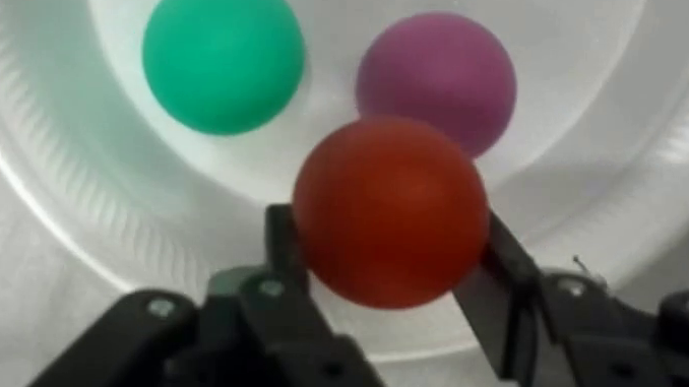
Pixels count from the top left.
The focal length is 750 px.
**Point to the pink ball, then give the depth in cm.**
(436,79), 17 centimeters

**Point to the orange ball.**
(390,211)

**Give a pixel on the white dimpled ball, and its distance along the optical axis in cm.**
I don't see any white dimpled ball in this image.

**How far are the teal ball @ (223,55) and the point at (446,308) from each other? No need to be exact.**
About 10 centimeters apart.

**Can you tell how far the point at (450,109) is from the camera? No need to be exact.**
The point at (450,109) sits about 17 centimeters away.

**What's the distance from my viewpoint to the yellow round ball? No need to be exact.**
I don't see any yellow round ball in this image.

